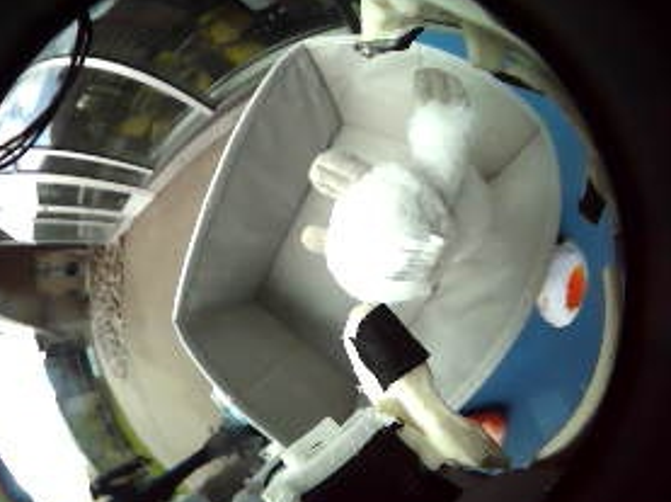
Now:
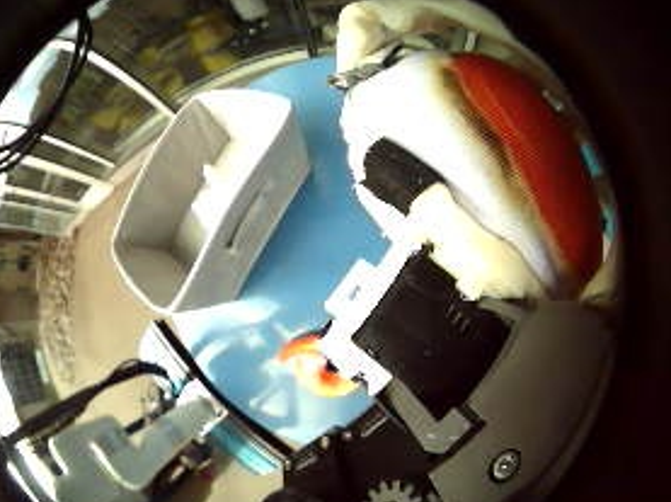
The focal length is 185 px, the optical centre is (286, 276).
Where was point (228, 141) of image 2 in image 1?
[340, 127]
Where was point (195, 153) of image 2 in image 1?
[300, 147]
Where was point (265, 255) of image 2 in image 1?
hidden
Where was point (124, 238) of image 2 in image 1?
[194, 307]
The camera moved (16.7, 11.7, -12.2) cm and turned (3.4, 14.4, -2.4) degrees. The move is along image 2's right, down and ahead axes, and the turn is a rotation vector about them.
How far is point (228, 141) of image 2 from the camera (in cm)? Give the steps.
Match in image 1: (340, 127)
Lens distortion: too large to triangulate
Depth by eye ~ 36.8 cm
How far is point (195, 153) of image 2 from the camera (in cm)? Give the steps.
Match in image 1: (300, 147)
Lens distortion: too large to triangulate
Depth by eye ~ 32.1 cm
